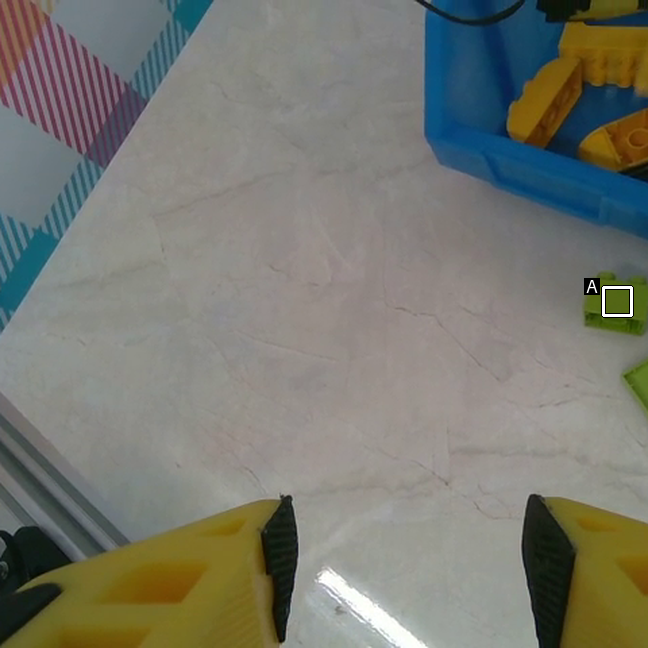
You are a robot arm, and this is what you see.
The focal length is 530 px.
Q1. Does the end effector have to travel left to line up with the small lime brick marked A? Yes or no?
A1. No

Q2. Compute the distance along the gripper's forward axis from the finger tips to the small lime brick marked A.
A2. Approximately 18.3 cm

